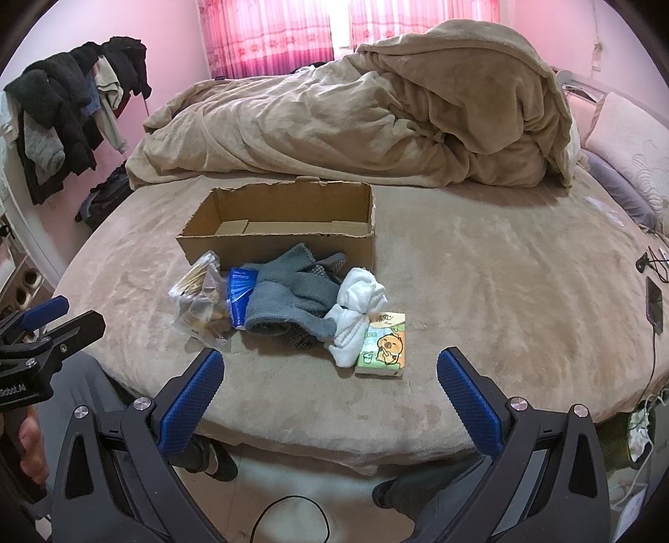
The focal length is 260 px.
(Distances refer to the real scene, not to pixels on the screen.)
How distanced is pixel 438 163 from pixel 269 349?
472mm

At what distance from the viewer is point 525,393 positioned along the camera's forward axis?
20.2cm

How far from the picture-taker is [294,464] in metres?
0.550

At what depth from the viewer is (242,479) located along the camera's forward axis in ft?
1.693

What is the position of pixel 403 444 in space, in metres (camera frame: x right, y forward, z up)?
(0.072, 0.208, -0.169)

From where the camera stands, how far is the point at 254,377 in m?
0.250

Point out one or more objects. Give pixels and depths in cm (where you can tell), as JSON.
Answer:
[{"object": "blue packet", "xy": [240, 292], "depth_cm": 26.4}, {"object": "empty open cardboard box", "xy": [284, 227]}, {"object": "heaped tan duvet", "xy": [376, 117], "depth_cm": 42.0}]

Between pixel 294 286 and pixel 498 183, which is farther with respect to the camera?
pixel 498 183

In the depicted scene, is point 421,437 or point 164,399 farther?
point 421,437

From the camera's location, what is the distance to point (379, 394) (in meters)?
0.233

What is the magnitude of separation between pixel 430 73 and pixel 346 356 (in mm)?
464

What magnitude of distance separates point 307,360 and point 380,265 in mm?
156

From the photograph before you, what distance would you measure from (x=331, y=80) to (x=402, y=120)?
27.9 cm

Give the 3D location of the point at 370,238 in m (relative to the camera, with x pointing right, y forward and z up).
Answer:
(0.042, 0.269, 0.037)

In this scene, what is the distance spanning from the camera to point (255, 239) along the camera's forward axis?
0.280 meters

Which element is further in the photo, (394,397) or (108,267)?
(108,267)

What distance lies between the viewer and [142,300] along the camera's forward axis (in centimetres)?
32.0

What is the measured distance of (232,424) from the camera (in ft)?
0.759
